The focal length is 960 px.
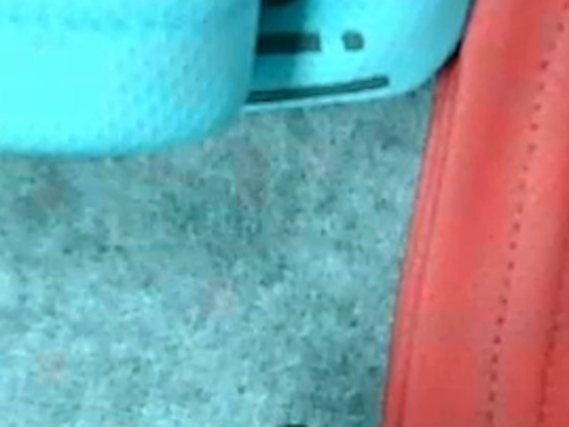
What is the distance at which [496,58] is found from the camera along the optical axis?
117mm

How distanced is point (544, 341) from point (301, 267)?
33 millimetres

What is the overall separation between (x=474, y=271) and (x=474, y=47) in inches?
1.08

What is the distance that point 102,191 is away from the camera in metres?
0.129

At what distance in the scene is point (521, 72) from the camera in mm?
117

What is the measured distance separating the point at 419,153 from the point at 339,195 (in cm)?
1.2

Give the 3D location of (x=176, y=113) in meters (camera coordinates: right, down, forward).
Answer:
(-0.011, -0.010, 0.097)

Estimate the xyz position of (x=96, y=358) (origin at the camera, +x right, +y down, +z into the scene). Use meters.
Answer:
(-0.025, 0.020, 0.131)

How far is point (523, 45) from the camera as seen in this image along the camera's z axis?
117 millimetres

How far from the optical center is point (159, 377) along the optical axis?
0.428 feet

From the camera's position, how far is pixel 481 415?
0.398 ft

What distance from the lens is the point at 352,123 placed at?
0.415ft

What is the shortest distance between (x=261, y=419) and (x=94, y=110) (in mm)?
54

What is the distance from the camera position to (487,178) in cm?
11.9

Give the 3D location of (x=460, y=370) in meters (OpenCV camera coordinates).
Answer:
(0.023, 0.020, 0.121)

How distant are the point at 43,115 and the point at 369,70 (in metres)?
0.037

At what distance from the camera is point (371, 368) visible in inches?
5.08

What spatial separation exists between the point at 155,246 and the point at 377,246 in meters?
0.029
